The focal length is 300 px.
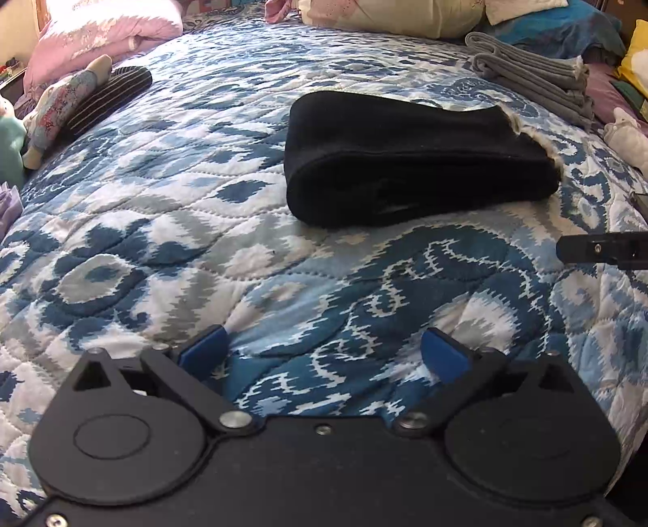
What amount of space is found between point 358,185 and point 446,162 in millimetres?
55

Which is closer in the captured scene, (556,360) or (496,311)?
(556,360)

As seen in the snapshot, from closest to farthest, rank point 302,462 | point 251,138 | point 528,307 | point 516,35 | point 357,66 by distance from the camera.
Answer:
1. point 302,462
2. point 528,307
3. point 251,138
4. point 357,66
5. point 516,35

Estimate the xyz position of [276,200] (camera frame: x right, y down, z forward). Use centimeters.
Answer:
(-3.1, -3.9, 18.9)

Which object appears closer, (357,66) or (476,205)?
(476,205)

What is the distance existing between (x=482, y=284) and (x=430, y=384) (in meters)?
0.07

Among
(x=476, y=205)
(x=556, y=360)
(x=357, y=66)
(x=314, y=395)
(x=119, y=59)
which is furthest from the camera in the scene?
(x=119, y=59)

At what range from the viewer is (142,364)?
79 millimetres

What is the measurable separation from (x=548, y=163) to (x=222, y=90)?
1.190 feet

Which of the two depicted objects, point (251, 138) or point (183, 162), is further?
point (251, 138)

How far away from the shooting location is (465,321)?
0.457ft

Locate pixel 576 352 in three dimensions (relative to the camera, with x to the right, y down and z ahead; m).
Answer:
(0.145, 0.053, 0.123)

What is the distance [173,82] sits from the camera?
0.38 m

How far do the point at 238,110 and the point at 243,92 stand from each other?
5.6cm

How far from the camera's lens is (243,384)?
0.389 feet

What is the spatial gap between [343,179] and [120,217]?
0.520 feet

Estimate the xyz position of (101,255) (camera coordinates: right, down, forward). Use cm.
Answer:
(-14.6, -0.4, 15.7)

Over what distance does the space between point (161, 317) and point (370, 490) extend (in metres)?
0.13

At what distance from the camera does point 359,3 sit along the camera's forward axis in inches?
23.87

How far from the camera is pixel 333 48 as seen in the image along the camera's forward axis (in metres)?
0.49

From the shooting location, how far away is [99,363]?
0.07m

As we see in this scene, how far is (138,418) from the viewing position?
0.170ft

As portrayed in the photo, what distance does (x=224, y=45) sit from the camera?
1.861ft
